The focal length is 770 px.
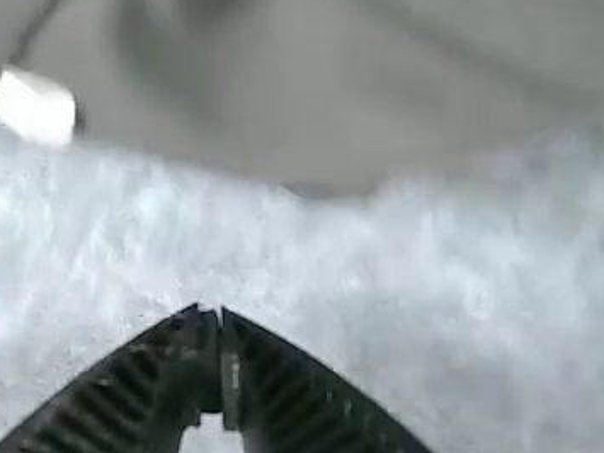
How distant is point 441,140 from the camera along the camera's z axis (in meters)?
0.15

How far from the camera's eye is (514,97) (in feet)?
0.46

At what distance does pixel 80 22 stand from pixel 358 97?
2.23 inches

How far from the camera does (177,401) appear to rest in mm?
112

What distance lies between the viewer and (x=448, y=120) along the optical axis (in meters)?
0.14

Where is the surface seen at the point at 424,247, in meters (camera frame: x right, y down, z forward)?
(0.025, 0.004, 0.161)

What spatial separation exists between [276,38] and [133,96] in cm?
3.3

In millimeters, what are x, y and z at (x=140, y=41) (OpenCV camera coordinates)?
(-32, -36, 150)

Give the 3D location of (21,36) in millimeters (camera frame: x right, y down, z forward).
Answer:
(-57, -38, 155)

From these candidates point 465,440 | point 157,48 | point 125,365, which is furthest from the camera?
point 465,440

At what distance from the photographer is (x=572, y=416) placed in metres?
0.18

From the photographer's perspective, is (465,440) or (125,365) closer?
(125,365)

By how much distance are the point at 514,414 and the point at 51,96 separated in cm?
12.5

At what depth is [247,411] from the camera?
0.363 ft

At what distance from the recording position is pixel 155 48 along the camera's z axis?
150 mm

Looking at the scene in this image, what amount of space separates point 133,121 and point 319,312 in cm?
5.9

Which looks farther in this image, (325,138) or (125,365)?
(325,138)

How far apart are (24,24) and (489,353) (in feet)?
0.39

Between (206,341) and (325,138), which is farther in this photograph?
(325,138)

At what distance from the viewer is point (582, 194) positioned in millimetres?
148

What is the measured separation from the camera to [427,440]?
19.1 cm

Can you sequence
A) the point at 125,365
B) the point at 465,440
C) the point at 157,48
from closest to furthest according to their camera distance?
the point at 125,365
the point at 157,48
the point at 465,440

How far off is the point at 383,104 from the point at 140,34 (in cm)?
4.9
